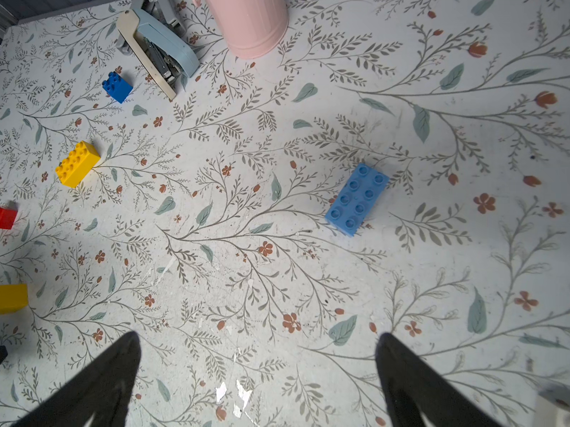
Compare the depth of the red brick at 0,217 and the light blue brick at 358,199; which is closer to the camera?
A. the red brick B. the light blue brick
B
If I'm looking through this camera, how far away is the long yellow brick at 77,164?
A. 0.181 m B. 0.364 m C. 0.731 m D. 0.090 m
B
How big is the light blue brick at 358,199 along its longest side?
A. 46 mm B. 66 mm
B
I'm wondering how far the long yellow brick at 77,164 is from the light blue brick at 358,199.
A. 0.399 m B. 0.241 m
A
